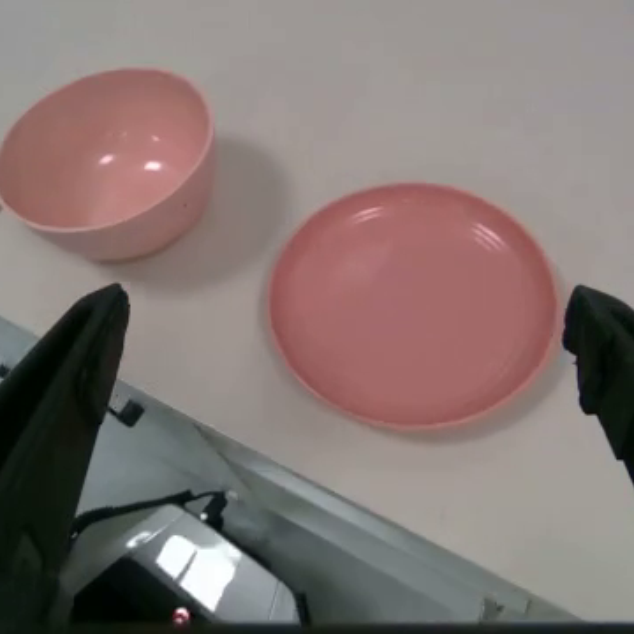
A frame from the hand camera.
Query: In a left-to-right mirrored copy of this picture, which half holds the bowl near [104, 169]: left or right?
(A) right
(B) left
Result: (A)
Query: Say someone nudges the bowl near [104, 169] straight toward the middle of the picture. Would it slide left or right?
(A) right
(B) left
Result: (A)
